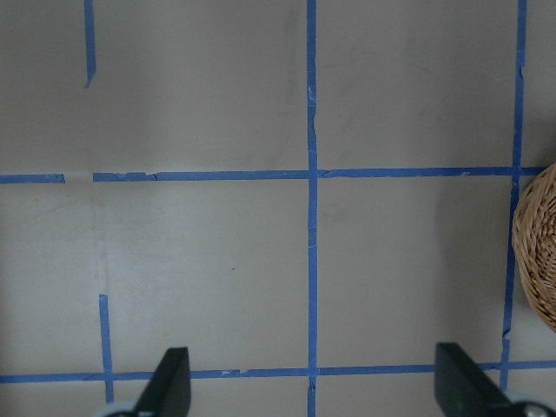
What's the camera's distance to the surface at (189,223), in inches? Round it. 18 in.
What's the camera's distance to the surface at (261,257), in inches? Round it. 19 in.
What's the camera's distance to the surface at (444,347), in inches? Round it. 5 in.
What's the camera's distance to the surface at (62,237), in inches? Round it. 18 in.
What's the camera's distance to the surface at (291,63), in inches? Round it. 18 in.
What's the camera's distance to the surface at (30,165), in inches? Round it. 18 in.
